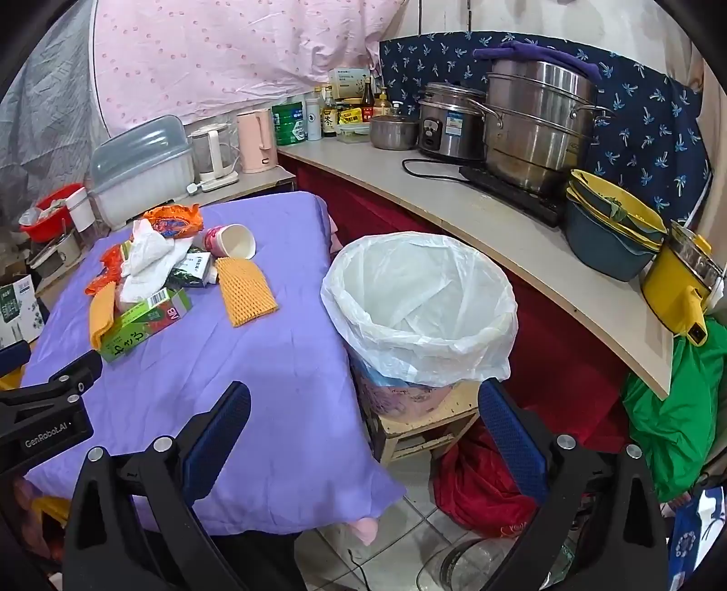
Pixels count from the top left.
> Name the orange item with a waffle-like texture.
It is a textured cleaning cloth.
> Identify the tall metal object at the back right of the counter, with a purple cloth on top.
It is a stacked stainless steel steamer pot.
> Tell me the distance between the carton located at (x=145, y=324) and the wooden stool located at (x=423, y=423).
493 mm
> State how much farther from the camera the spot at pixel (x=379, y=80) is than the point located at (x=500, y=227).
627 mm
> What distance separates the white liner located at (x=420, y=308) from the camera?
545 mm
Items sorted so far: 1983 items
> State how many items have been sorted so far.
1983 items
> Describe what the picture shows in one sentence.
Two black robot grippers reach into a cluttered kitchen, where packaging and cloths lie on a purple-covered table beside a lined bin and a counter of cookware.
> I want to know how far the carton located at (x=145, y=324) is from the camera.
305 mm
